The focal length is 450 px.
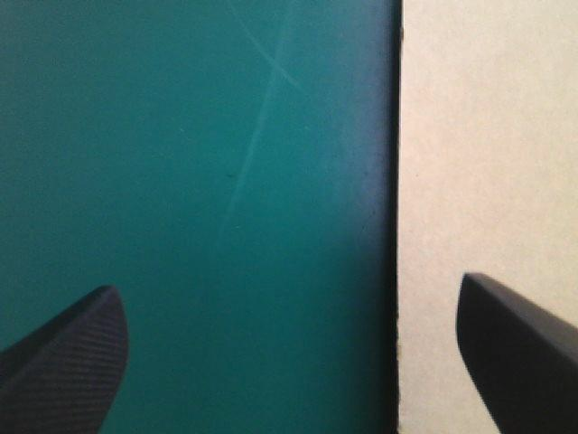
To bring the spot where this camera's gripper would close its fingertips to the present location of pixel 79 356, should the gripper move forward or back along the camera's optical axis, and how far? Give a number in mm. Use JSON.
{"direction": "back", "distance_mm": 24}

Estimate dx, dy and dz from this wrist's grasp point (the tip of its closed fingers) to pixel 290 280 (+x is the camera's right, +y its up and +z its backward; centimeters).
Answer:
(0.1, -1.4, -11.6)

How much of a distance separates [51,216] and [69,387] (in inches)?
7.83

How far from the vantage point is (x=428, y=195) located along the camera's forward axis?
226mm

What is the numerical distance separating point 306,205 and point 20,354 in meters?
0.168

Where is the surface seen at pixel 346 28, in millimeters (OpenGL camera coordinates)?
(33, 91, -246)

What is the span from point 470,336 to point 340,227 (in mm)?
125

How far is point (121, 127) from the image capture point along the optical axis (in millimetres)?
264

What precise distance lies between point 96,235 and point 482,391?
219 millimetres

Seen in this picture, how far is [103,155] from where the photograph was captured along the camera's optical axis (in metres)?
0.264

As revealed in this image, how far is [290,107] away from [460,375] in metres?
0.160

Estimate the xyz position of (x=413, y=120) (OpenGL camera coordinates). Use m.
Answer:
(0.066, 0.038, -0.230)

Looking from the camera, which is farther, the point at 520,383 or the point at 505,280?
the point at 505,280

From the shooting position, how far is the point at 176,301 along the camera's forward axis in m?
0.247

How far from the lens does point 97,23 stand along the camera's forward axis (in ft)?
0.904

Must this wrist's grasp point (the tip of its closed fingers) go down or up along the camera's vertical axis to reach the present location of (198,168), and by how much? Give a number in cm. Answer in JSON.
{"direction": "up", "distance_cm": 4.6}

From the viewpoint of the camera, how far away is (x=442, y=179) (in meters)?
0.226

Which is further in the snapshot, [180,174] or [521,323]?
[180,174]

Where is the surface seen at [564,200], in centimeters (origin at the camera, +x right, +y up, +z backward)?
(13.3, -0.3, -21.5)

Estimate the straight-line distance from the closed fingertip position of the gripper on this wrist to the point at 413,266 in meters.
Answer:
0.121

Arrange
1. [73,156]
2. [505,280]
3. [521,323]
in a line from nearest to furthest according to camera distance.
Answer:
[521,323] < [505,280] < [73,156]

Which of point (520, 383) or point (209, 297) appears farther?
point (209, 297)

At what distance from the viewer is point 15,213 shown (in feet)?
0.888

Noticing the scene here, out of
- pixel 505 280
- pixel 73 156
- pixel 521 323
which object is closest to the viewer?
pixel 521 323

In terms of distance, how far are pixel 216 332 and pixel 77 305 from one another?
0.146m

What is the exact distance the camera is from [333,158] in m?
0.238

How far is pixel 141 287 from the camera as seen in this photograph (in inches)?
9.89
